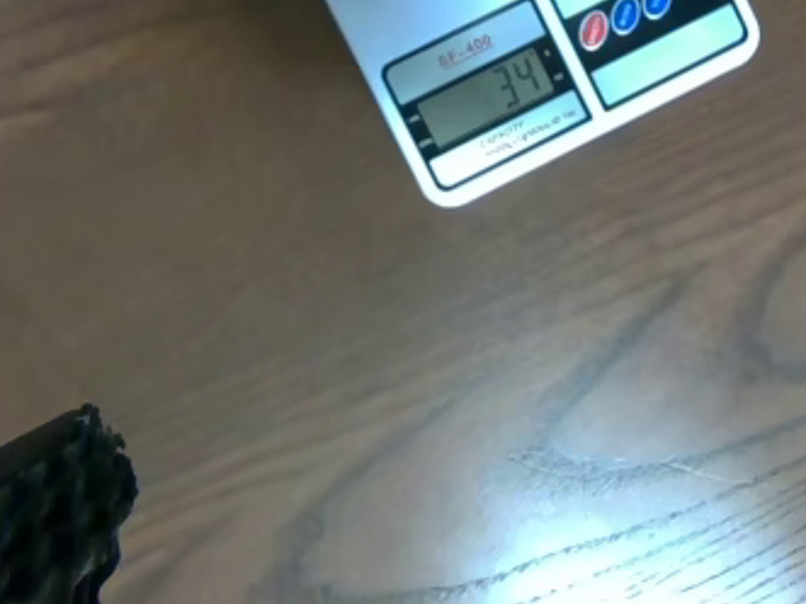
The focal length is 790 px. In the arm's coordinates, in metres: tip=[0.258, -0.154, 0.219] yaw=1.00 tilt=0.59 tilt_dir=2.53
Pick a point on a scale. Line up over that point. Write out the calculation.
Scale: pixel (520, 54)
Spot straight below the gripper: (466, 348)
Error right in the picture ≈ 0.020 m
Error up in the picture ≈ 0.116 m
Picture right, in the arm's axes = (cos(yaw), sin(yaw)) = (cos(1.00), sin(1.00)) = (0.540, 0.841)
Picture up, in the arm's axes = (-sin(yaw), cos(yaw)) = (-0.841, 0.540)
Move = error right × picture right + error up × picture up = 0.020 × (0.540, 0.841) + 0.116 × (-0.841, 0.540) = (-0.087, 0.079) m
Goal = tip + move = (0.258, -0.154) + (-0.087, 0.079) = (0.171, -0.075) m
Length of the move = √((-0.087)² + 0.079²) = 0.118 m
Already lined up (within 0.02 m)? 0.118 ≥ 0.02, so no
